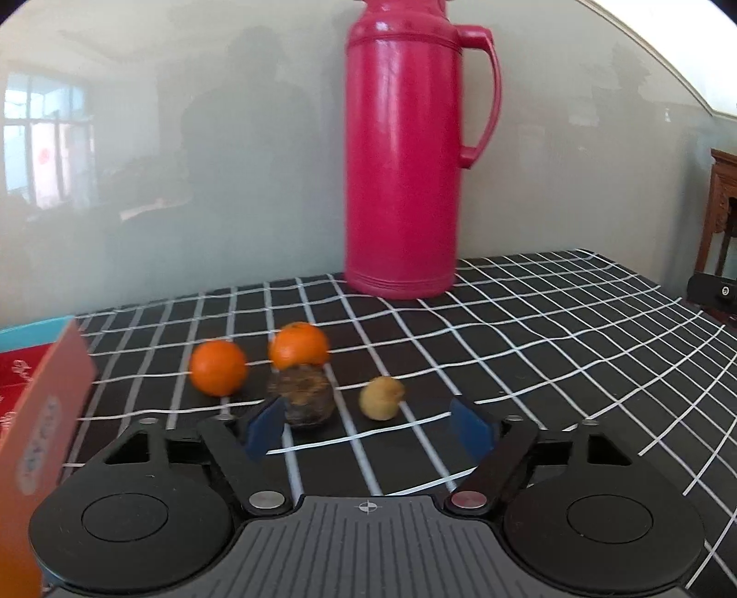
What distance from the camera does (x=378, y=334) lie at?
0.984ft

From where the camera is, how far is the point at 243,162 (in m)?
0.362

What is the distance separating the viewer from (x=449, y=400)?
8.75 inches

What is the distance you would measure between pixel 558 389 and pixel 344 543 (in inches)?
9.05

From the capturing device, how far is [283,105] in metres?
0.345

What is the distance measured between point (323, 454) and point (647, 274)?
96.1 cm

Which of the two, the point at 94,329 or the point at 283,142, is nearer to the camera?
the point at 94,329

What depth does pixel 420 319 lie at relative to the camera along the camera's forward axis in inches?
12.72

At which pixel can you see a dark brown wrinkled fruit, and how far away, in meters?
(306, 398), 0.194 meters

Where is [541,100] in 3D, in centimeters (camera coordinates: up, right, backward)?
(35.4, 28.3, -42.5)

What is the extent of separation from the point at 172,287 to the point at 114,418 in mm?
246

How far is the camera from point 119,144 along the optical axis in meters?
0.296

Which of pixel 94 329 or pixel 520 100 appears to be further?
pixel 520 100

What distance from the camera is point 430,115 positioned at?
28.9 centimetres

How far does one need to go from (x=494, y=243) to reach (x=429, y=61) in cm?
31.5

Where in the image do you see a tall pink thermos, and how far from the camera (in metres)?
(403, 152), 0.304 metres

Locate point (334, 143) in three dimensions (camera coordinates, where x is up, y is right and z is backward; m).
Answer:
(0.215, -0.041, -0.384)

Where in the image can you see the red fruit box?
(43,414)

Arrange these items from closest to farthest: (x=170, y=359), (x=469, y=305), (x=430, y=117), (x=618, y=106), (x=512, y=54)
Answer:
(x=170, y=359)
(x=430, y=117)
(x=469, y=305)
(x=512, y=54)
(x=618, y=106)

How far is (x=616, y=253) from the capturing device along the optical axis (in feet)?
2.035

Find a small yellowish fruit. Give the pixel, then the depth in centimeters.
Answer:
(380,397), 19.7 centimeters
